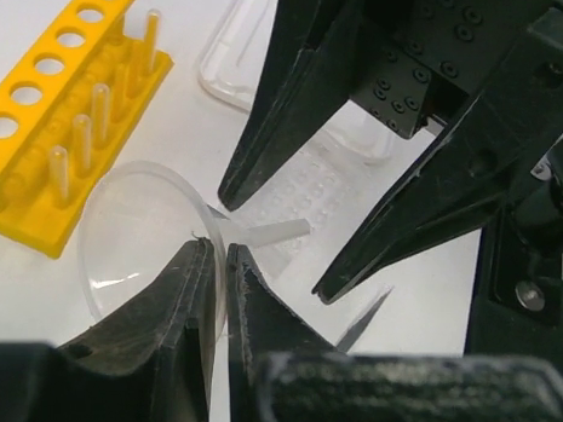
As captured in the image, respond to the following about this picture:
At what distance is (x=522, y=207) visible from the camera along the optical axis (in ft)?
1.736

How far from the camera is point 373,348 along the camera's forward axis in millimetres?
445

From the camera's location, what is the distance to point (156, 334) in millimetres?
81

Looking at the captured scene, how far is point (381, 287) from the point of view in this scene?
0.475 meters

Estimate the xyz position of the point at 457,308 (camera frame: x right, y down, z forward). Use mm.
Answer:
(157, 88, 490)

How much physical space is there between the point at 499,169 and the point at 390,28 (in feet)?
0.220

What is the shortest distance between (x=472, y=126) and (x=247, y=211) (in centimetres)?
31.7

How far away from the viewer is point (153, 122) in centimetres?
48.2

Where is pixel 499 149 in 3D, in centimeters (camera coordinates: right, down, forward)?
(6.4, -1.8, 16.0)

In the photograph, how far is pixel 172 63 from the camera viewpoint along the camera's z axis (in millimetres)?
517

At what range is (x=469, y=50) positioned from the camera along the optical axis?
17.4 centimetres

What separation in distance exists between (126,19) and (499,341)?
477 mm

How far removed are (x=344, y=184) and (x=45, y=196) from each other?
0.272 meters

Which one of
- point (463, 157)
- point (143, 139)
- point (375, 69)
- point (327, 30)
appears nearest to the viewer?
point (463, 157)

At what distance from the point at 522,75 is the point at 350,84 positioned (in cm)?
9.3

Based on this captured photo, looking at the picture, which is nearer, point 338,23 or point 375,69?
point 338,23

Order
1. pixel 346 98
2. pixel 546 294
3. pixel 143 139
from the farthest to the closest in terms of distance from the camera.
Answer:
pixel 546 294 > pixel 143 139 > pixel 346 98

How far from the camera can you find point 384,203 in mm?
185

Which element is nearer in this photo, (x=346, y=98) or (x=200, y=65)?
(x=346, y=98)

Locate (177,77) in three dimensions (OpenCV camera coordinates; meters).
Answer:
(-0.105, -0.134, 0.516)

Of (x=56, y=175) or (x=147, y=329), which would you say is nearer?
(x=147, y=329)

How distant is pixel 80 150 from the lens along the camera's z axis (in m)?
0.385

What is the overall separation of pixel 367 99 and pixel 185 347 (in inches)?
6.84
